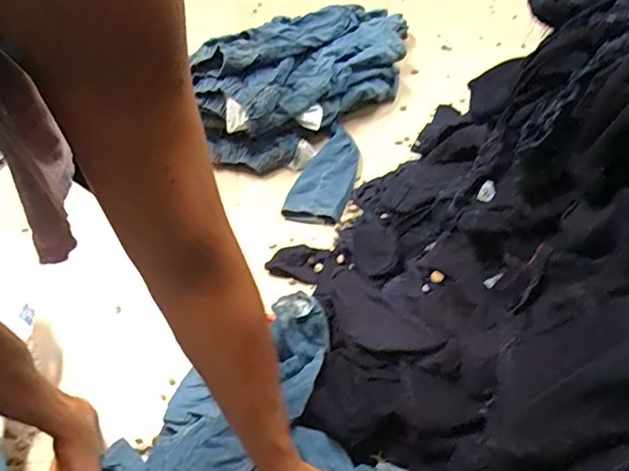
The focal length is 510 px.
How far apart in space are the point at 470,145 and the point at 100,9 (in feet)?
2.890

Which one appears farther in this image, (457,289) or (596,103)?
(457,289)

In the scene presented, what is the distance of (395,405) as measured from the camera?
72.9cm

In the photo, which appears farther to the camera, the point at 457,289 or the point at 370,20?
the point at 370,20

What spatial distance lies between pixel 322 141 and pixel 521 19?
94.0 centimetres

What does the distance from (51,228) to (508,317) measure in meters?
0.509

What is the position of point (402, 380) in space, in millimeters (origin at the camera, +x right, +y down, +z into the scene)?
(126, 208, 729)

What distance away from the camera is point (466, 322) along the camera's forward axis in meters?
0.680

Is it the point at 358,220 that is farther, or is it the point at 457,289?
the point at 358,220

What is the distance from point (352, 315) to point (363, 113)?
0.964 metres

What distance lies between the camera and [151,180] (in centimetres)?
32.8

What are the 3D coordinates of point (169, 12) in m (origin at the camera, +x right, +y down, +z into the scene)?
(-0.075, -0.115, 0.264)

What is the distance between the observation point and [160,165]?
320 mm

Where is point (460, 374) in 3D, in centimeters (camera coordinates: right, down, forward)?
(18.5, 17.6, 64.7)

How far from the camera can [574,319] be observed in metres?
0.516

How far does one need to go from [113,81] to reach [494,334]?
1.669 ft

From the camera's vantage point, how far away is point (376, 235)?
1105mm

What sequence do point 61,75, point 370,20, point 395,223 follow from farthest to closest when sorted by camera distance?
point 370,20 > point 395,223 > point 61,75

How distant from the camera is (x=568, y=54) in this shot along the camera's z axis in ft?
2.104

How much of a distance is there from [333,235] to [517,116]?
23.69 inches

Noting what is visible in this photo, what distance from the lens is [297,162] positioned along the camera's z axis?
1.394 metres

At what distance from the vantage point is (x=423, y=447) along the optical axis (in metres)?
0.673

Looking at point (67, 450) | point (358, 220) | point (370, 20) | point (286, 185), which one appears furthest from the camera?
point (370, 20)
